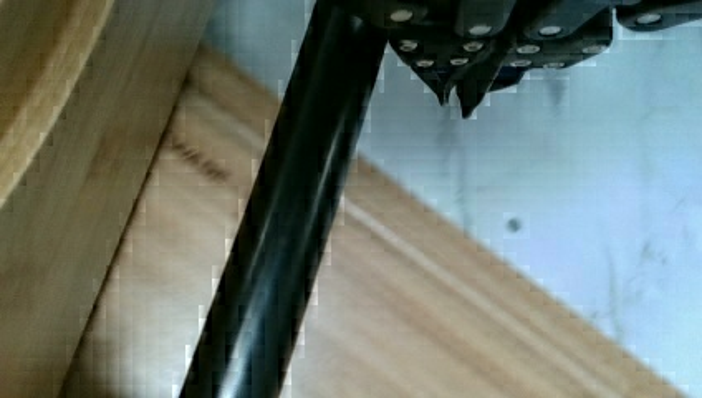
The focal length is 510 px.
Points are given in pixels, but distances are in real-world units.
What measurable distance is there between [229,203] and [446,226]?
8.5 centimetres

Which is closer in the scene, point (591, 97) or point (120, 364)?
point (120, 364)

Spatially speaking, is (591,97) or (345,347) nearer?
(345,347)

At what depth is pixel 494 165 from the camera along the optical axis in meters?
0.232

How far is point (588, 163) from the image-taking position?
0.243m

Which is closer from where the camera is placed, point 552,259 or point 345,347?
point 345,347

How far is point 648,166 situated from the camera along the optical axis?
25.0 cm

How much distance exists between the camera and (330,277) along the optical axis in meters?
0.191

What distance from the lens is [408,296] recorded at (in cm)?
19.6

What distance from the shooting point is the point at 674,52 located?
26.6cm

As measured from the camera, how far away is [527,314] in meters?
0.204

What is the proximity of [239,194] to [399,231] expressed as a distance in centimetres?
6.3

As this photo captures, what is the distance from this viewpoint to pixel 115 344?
6.78 inches

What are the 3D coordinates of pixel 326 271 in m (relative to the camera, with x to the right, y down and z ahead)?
(-0.012, 0.029, 0.192)

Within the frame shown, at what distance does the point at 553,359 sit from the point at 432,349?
0.165 ft

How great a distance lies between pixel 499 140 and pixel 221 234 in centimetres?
13.1

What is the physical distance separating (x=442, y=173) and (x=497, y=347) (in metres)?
0.075

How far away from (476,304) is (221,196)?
0.106 metres

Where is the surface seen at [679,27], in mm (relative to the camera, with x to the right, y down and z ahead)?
(169, -88, 270)

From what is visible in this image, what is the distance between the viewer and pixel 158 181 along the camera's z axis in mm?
184

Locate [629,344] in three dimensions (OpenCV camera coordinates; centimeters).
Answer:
(12.1, 6.7, 23.0)
